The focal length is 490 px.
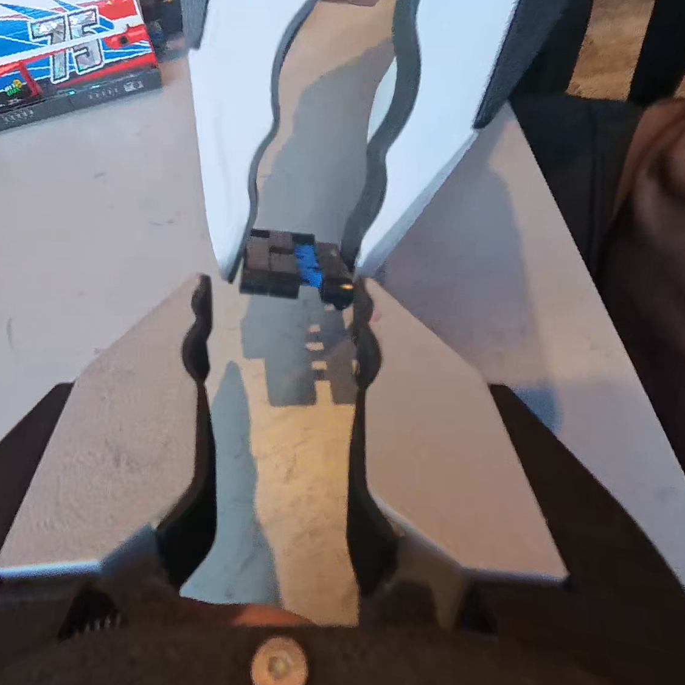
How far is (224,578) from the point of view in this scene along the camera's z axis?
5.93 inches

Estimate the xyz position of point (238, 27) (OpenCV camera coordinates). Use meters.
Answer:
(-0.026, -0.077, 0.114)

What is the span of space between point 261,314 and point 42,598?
141 millimetres

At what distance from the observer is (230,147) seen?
0.415 ft

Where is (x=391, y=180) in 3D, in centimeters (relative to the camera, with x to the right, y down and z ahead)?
(1.3, -4.5, 13.7)

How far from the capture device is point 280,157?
0.227 m

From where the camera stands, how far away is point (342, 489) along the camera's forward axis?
0.536 ft

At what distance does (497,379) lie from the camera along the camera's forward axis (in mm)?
181

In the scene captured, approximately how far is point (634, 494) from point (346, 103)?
0.667 feet

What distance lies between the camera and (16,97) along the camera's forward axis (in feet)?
0.747

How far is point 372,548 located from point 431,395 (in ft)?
0.099

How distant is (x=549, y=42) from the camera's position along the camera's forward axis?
801 mm

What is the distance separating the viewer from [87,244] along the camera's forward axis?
204mm

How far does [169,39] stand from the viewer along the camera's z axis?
266mm

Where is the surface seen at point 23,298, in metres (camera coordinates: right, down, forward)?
(-0.136, -0.019, 0.192)
